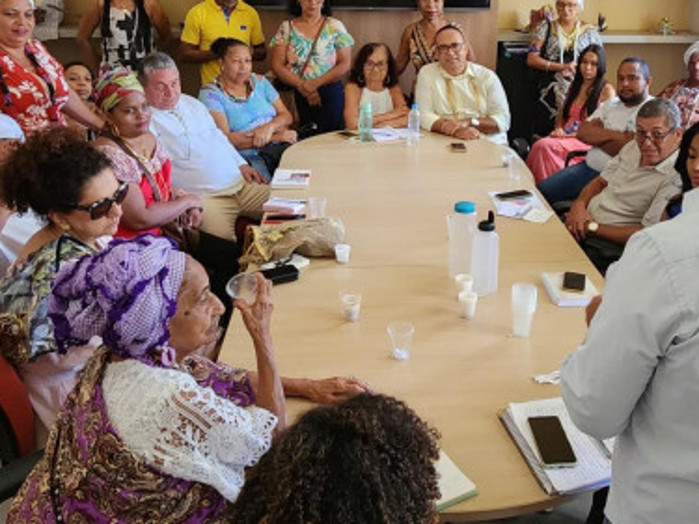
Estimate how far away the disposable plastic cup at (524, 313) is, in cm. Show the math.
Edge pixels: (524, 282), (524, 338)
Actual size ≈ 13.9 cm
Size in pixels = 338 - 282 = 56 px
Focal length ≈ 740 px
Distance from the camera = focal length · actual size / size in pixels = 740 · 13.9 / 56 = 183.7 cm
